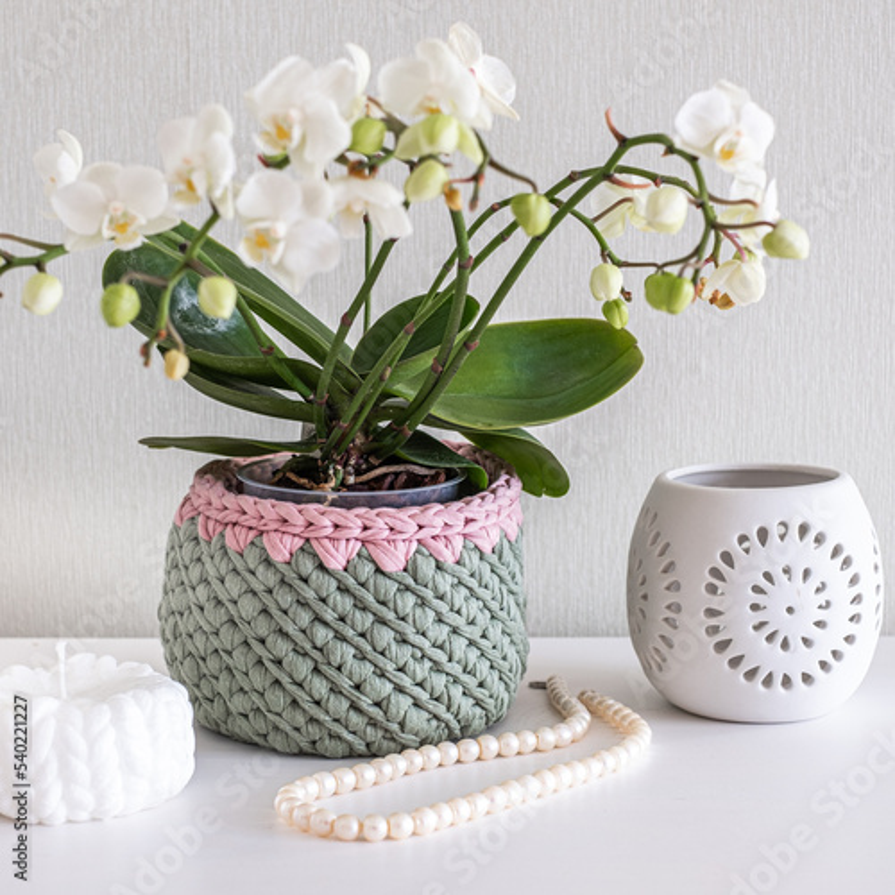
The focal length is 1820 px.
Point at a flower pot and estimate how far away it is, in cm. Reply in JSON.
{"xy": [346, 614], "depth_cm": 79.3}
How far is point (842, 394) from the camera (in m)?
1.02
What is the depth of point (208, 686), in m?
0.83
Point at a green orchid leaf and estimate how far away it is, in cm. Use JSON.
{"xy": [534, 375], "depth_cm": 87.3}
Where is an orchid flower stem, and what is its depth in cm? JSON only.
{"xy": [480, 326], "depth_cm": 78.8}
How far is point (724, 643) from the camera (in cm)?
84.5
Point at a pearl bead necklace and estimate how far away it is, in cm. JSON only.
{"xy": [468, 752], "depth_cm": 82.1}
